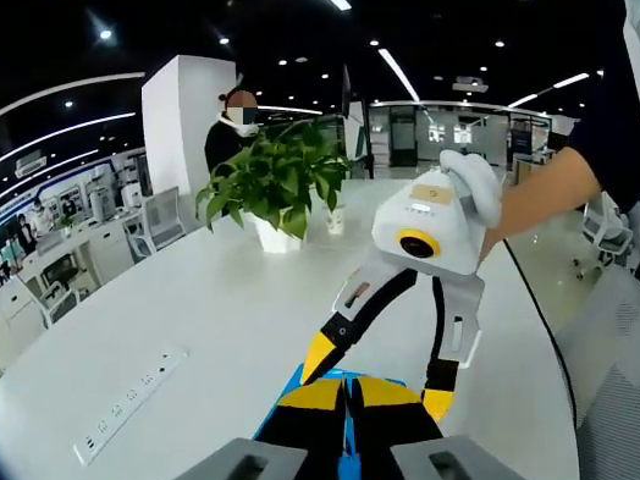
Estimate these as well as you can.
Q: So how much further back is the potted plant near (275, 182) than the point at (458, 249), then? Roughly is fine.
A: roughly 42 cm
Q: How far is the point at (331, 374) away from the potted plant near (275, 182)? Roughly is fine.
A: roughly 42 cm
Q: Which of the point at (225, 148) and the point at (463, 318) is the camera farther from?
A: the point at (225, 148)
